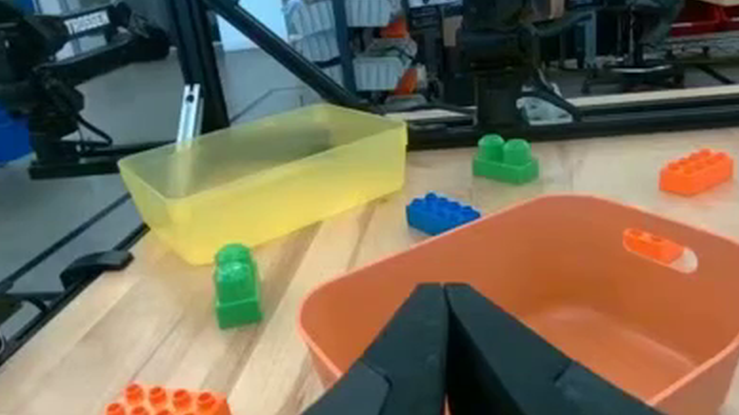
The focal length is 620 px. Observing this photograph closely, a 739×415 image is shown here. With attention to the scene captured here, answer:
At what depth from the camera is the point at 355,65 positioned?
9.658ft

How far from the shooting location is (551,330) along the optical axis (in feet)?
1.240

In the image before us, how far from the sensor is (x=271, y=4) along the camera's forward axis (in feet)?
14.027

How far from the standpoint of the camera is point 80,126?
0.870 meters

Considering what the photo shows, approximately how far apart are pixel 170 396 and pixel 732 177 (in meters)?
0.507

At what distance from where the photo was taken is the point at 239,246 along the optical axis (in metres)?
0.467

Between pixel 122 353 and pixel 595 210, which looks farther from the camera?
pixel 122 353

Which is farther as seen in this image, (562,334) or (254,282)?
(254,282)

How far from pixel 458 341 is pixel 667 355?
0.300 metres

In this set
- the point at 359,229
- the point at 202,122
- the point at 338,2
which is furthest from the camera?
the point at 338,2

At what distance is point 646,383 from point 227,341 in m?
0.263

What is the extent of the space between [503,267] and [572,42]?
3.949 meters

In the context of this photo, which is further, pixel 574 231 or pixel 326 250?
pixel 326 250

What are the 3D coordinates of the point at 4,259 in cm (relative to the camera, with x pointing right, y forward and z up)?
(-154.9, 262.3, -22.2)

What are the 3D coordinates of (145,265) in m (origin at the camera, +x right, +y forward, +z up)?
(-0.200, 0.554, -0.052)

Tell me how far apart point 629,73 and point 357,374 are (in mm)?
3860

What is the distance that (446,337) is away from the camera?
0.269 ft

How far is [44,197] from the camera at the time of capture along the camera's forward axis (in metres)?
3.328

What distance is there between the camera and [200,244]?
52.8cm

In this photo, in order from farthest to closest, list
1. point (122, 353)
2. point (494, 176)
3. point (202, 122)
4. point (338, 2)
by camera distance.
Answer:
point (338, 2)
point (202, 122)
point (494, 176)
point (122, 353)

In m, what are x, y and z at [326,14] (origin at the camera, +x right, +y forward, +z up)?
(-0.201, 2.888, 0.913)

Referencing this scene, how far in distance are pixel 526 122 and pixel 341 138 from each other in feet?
0.720

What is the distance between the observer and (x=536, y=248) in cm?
38.8
